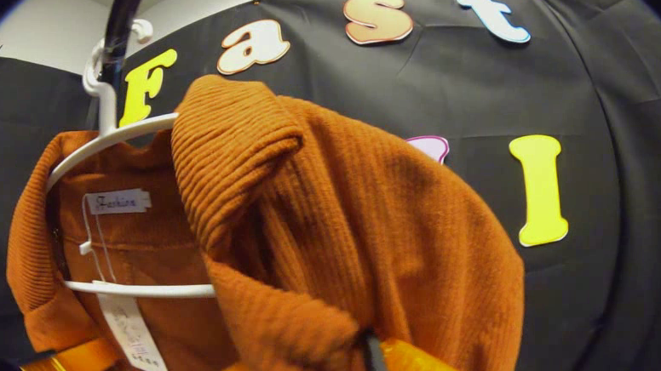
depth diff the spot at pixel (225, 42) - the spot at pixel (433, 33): 0.125 m
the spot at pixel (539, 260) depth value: 0.454 m
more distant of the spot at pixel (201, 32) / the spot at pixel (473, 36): the spot at pixel (201, 32)
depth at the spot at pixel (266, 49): 0.680 m
